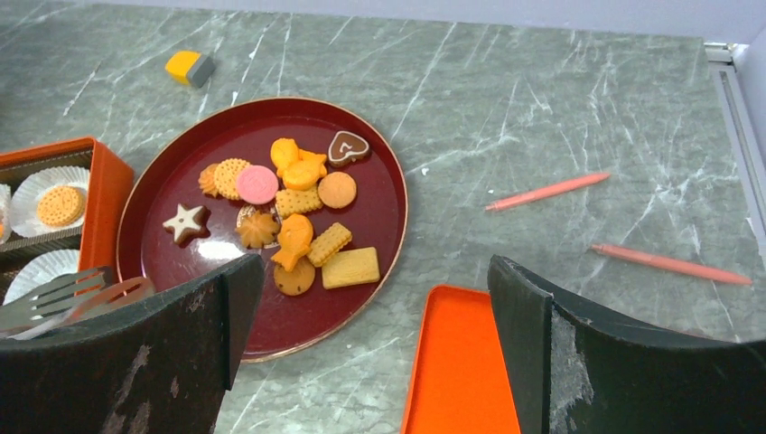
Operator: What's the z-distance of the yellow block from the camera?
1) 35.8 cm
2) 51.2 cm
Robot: 2)
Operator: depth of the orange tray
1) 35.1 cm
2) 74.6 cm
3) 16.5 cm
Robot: 1)
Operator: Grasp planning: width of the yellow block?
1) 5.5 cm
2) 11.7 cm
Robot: 1)
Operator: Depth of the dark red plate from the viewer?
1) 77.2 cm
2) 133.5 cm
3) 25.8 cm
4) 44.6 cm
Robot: 4)
